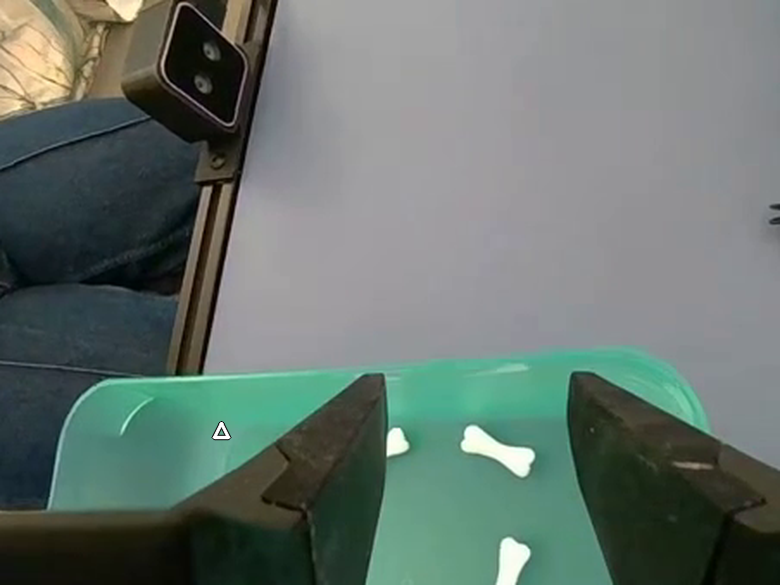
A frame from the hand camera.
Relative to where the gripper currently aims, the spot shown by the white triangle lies 9 cm left and 7 cm down.
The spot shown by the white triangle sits 23 cm from the camera.
